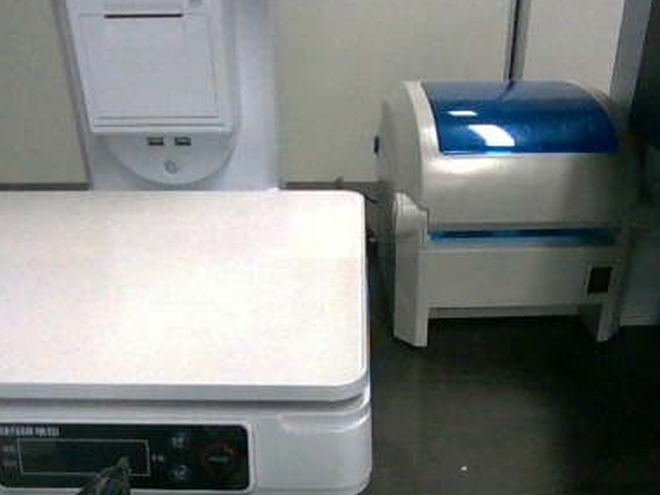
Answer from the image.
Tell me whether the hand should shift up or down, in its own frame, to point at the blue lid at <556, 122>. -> It's down in the gripper's frame.
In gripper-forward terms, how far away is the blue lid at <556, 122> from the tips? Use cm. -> Around 41.7 cm forward.
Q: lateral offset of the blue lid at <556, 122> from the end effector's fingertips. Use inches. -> About 5.3 in right, I think.
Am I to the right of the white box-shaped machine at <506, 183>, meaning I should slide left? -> No.
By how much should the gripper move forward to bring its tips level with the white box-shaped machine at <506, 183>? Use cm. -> Close to 38.8 cm.
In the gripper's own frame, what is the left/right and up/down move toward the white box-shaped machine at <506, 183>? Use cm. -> Go 9.8 cm right and 8.6 cm down.
